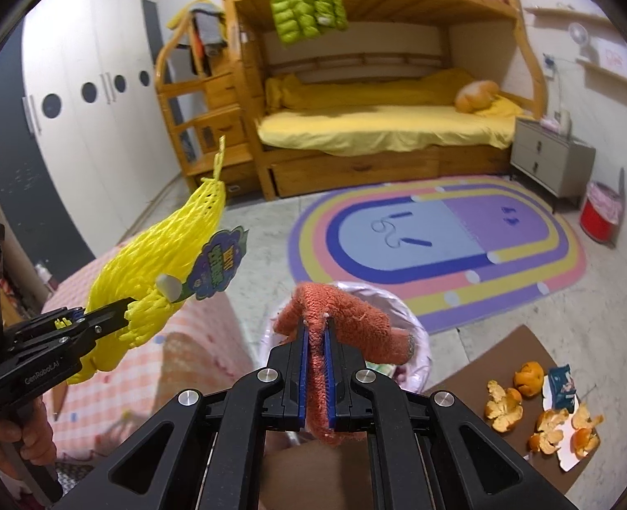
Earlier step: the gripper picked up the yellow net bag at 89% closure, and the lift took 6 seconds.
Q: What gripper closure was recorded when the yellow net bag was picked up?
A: 89% closure
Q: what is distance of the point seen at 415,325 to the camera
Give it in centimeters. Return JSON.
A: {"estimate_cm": 37.7}
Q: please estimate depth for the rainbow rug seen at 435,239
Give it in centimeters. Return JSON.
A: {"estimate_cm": 93.1}
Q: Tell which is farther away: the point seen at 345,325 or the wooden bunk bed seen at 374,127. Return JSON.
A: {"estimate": "wooden bunk bed"}
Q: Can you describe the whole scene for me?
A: This is a bedroom with a wooden bunk bed, a colourful rug on a pale floor and tall white cupboard doors on the left. In the foreground, a gripper holds an orange fabric item near a lined bin, and a second gripper on the left holds a yellow net bag with a purple tag. Orange peels and torn packaging lie on a brown surface at the lower right.
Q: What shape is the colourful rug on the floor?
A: The rug is a long oval with rounded ends.
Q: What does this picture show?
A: It shows two grippers handling an orange cloth-like item and a yellow net bag in a bedroom, with orange peels and scraps nearby.
